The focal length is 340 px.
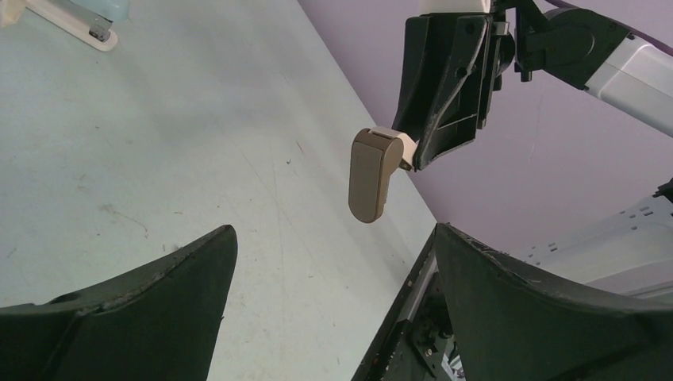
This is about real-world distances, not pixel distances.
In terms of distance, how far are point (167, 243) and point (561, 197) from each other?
2.439ft

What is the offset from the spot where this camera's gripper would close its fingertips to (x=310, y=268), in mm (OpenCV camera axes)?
(-31, 73, 253)

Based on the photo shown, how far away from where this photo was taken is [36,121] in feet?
0.838

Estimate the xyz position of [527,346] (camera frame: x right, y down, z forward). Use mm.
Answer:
(43, 35, 76)

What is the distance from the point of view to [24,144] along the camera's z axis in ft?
0.796

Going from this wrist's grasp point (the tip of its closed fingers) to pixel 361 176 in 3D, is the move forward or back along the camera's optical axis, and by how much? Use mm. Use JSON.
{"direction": "forward", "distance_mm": 86}

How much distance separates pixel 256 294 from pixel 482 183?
61.0 centimetres

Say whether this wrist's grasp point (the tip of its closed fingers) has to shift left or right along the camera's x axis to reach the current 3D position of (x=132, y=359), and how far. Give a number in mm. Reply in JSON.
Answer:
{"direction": "left", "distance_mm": 44}

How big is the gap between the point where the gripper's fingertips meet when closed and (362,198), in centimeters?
9.5

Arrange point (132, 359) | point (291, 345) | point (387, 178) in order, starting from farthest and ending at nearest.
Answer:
point (291, 345) → point (387, 178) → point (132, 359)

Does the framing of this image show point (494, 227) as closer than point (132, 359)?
No

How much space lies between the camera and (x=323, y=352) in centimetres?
35.8

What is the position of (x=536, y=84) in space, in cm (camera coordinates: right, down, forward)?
(39.4, -21.3, 67.0)

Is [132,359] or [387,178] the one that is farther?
[387,178]

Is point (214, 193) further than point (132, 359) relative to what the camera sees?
Yes

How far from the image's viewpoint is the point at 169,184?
1.033 feet

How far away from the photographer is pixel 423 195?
83.7 cm

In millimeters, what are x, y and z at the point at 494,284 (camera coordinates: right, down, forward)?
(42, 25, 92)

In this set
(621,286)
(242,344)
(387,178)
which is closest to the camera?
(387,178)

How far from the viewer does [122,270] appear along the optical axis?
9.93 inches

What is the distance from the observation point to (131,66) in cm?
34.5

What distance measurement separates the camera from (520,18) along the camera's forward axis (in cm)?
31.9

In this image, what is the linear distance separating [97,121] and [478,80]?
32.2cm

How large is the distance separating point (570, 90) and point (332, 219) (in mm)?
537

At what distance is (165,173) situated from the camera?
0.317 m

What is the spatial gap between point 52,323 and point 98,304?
0.044 feet

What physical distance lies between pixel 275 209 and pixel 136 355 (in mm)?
331
